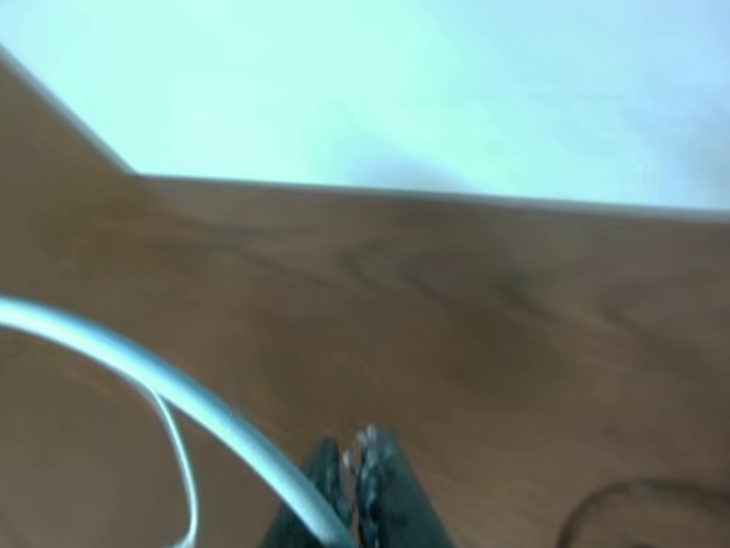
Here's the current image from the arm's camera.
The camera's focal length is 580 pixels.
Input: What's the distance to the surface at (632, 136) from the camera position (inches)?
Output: 19.5 inches
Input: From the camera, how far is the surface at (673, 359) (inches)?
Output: 19.1 inches
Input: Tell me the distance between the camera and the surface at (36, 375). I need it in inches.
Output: 32.2 inches
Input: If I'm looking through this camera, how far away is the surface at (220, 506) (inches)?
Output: 22.9 inches
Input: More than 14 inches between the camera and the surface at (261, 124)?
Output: yes
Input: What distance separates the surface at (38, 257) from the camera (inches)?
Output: 35.3 inches
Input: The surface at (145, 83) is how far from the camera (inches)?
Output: 28.5 inches
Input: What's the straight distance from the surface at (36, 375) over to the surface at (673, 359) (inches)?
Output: 31.8 inches
